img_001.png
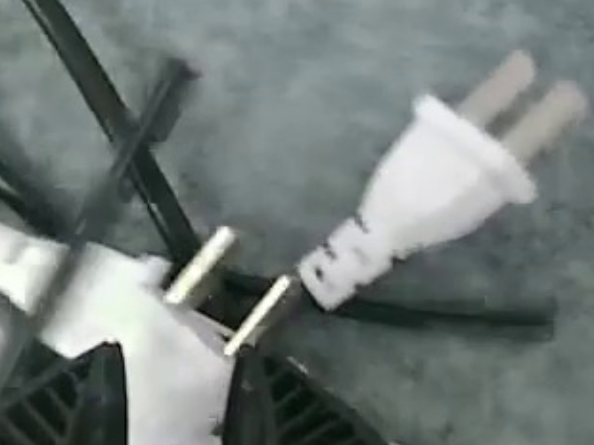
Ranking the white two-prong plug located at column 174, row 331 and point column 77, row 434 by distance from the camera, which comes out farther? white two-prong plug located at column 174, row 331
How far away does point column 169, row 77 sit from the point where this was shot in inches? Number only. 6.4
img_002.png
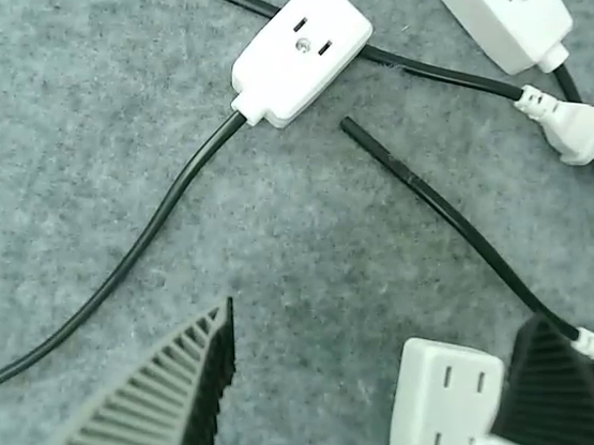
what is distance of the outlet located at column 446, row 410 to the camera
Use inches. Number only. 6.9
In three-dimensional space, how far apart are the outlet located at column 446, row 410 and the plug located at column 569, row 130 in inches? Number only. 4.7
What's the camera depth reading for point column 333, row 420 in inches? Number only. 7.7
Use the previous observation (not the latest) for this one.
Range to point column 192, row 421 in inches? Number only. 6.0
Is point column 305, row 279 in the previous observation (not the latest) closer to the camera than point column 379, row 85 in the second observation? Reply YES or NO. YES
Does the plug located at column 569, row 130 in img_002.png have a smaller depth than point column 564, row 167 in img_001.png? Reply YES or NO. NO
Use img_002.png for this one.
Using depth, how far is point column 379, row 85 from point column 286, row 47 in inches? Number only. 1.7
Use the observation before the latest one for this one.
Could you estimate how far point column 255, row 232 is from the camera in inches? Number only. 6.4
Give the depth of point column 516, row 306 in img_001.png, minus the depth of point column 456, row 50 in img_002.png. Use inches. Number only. -1.7
